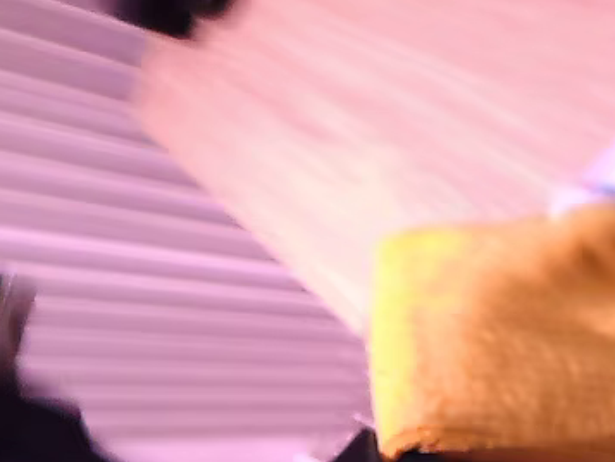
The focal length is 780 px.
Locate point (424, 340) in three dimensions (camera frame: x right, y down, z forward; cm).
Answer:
(2.2, 2.0, 14.2)

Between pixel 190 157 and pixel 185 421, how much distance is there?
1.671ft

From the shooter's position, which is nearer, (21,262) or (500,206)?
(500,206)

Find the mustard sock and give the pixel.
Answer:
(569, 330)

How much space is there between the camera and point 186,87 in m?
0.747

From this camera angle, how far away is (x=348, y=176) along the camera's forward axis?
1.702ft

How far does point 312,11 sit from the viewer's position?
576 mm

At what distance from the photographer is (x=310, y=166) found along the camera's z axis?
0.558 m

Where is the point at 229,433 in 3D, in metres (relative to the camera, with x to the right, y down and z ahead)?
(-0.115, 0.300, 1.151)

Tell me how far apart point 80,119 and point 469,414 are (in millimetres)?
775

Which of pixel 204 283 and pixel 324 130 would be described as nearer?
pixel 324 130

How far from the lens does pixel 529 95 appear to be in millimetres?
395

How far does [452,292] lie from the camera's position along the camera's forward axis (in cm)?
15.8

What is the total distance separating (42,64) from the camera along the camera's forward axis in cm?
79.8

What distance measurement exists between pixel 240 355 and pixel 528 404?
0.977 metres

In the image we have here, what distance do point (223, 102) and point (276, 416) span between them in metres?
0.627

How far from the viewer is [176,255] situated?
96.8 centimetres

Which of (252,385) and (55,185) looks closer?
(55,185)
